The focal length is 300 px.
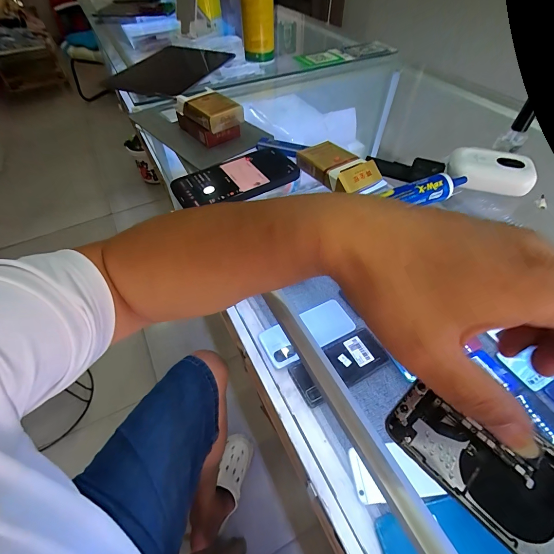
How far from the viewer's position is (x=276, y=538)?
2.853ft

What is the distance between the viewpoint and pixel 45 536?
0.217 m

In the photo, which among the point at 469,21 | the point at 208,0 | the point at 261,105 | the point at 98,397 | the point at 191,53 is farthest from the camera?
the point at 469,21

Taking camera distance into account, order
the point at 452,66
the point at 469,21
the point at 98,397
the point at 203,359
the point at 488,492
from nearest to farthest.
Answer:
the point at 488,492 < the point at 203,359 < the point at 98,397 < the point at 469,21 < the point at 452,66

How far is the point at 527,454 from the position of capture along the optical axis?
137 millimetres

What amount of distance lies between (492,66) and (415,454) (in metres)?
1.972

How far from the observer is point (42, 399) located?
0.234 m

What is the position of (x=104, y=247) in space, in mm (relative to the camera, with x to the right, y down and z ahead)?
(-154, -26, 272)

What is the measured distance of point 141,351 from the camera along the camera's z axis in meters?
1.179

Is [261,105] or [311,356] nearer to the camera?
[311,356]

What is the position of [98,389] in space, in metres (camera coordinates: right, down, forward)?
(-0.646, 0.408, 1.101)

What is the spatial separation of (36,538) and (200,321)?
961mm

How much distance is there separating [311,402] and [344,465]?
9.2cm

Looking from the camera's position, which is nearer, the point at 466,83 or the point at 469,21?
the point at 469,21

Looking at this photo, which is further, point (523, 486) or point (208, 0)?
point (208, 0)

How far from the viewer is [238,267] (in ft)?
0.666

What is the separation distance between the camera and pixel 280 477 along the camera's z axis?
98.1 cm

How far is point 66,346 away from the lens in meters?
0.230

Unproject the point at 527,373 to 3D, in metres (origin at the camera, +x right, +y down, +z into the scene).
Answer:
(0.402, 0.155, 0.487)

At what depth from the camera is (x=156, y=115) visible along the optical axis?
1.658ft

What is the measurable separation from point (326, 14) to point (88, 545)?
97.62 inches

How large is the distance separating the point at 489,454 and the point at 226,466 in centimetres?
89.4

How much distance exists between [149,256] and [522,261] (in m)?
0.237
